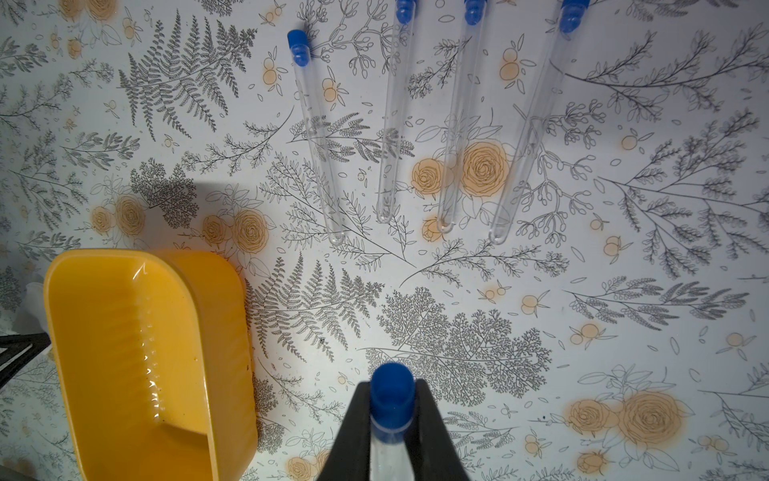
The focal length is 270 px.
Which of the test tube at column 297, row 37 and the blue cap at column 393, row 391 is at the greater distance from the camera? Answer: the test tube
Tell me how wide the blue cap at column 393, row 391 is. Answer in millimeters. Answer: 13mm
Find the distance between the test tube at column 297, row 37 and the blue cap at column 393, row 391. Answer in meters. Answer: 0.24m
